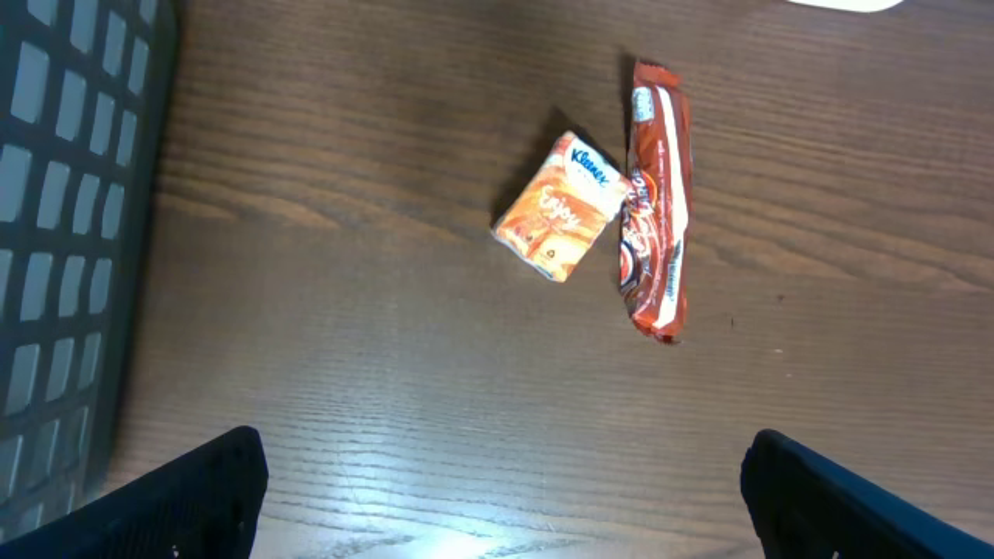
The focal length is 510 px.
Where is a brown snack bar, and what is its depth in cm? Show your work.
Location: (660, 163)
Edge pixels: (650, 334), (662, 67)
Size in the image = sqrt((662 - 650)^2 + (334 - 67)^2) = 267 px
Actual size: about 16.7 cm
Distance from the camera = focal length * actual size / size in the image = 510 * 16.7 / 267 = 31.9 cm
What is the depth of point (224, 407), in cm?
29.2
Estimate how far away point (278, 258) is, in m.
0.298
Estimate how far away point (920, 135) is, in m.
0.350
